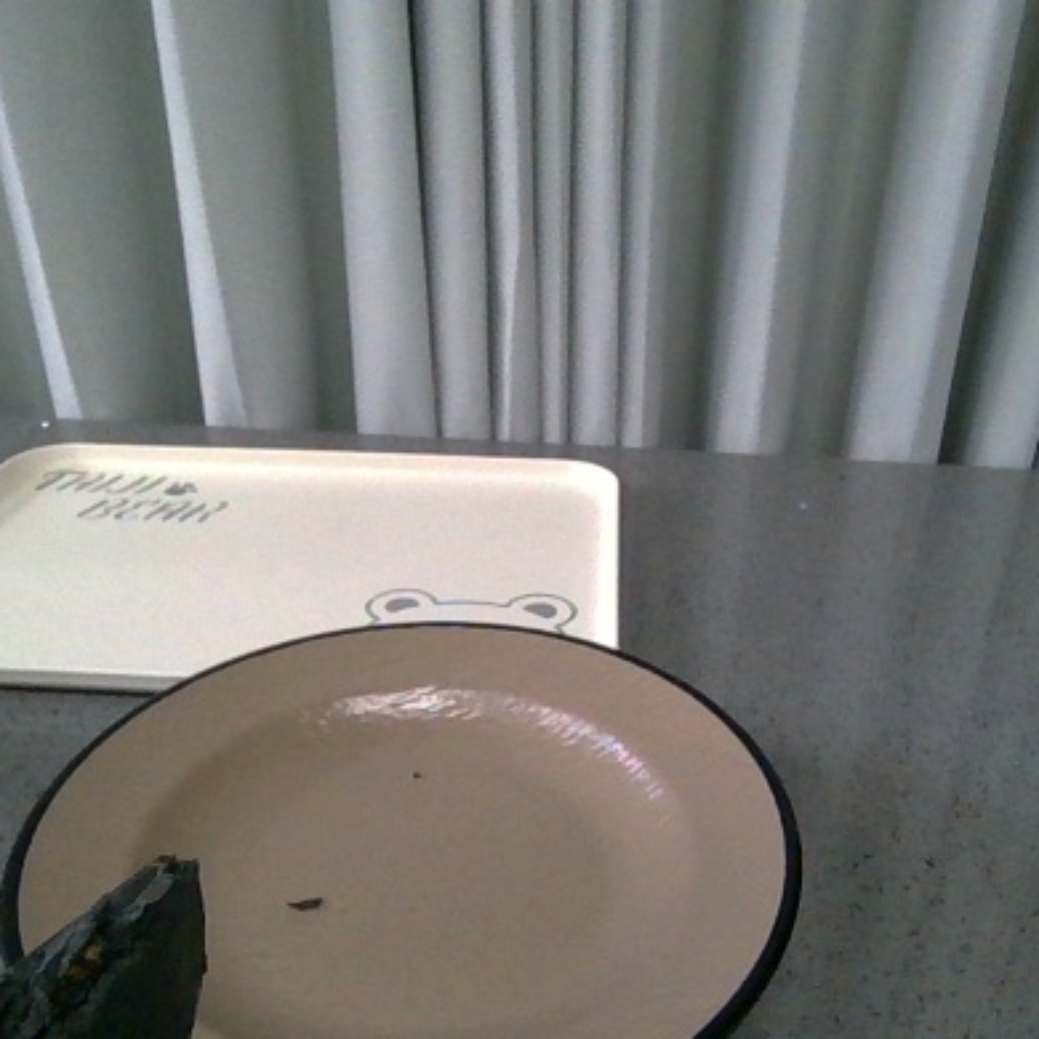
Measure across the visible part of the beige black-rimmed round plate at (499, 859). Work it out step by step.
Actual span ≈ 21.2 cm
Opposite edges: (4, 932), (800, 860)
Span in pixels = √((800 − 4)² + (932 − 860)²) = 799 px
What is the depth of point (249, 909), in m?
0.332
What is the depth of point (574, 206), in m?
0.645
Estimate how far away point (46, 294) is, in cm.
70.8
